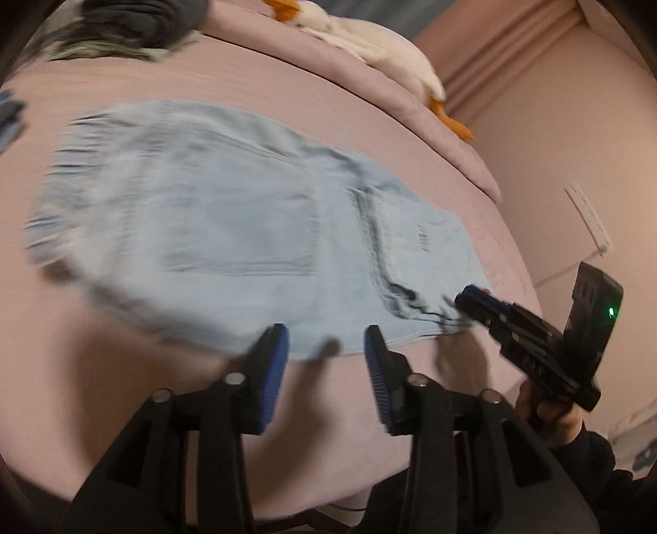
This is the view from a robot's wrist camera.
Relative to the camera, the point at (x=298, y=108) sits at a depth of 310mm.
The depth at the point at (x=171, y=143) is 128mm.
The distance from the camera to the point at (x=492, y=97) is 1174mm.
In camera coordinates, the point at (x=356, y=442) has a depth of 136mm.
